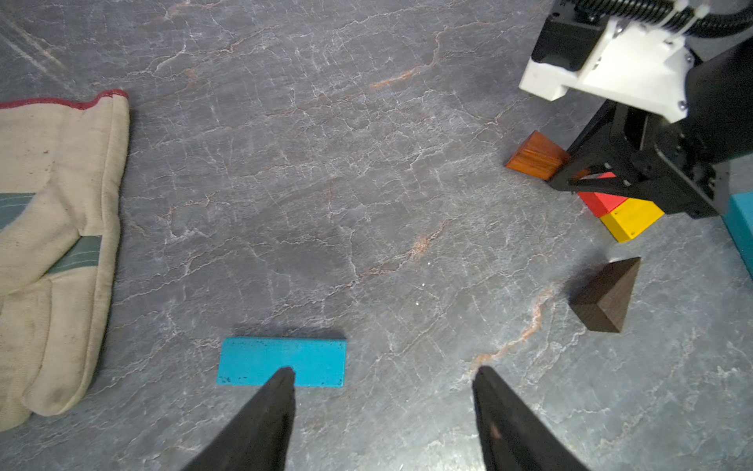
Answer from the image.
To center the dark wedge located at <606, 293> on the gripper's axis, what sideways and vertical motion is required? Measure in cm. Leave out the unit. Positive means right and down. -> (17.8, 4.6)
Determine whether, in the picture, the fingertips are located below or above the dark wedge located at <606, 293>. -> below
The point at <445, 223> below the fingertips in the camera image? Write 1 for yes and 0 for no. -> 0
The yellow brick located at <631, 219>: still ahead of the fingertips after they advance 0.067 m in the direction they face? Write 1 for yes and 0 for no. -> 1
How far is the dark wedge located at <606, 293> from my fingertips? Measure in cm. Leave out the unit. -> 21.0
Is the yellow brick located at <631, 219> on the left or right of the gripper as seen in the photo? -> right
